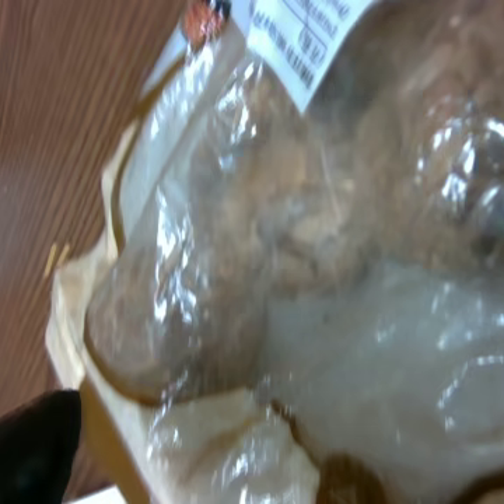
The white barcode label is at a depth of 4.3in.
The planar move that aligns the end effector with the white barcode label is 0.1in right and 2.9in up.
